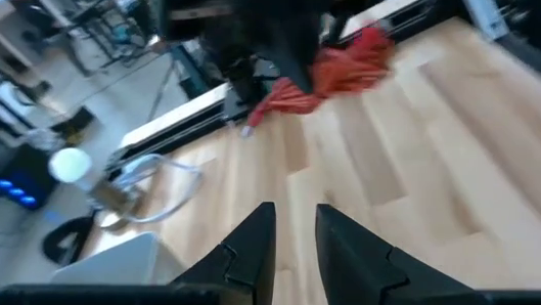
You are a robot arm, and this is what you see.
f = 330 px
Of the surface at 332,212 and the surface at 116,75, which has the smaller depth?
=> surface at 332,212
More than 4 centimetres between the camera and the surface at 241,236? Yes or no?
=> yes
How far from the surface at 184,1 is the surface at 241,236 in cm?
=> 20.5
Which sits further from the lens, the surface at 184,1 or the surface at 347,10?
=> surface at 347,10
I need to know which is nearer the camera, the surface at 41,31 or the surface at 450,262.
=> surface at 450,262
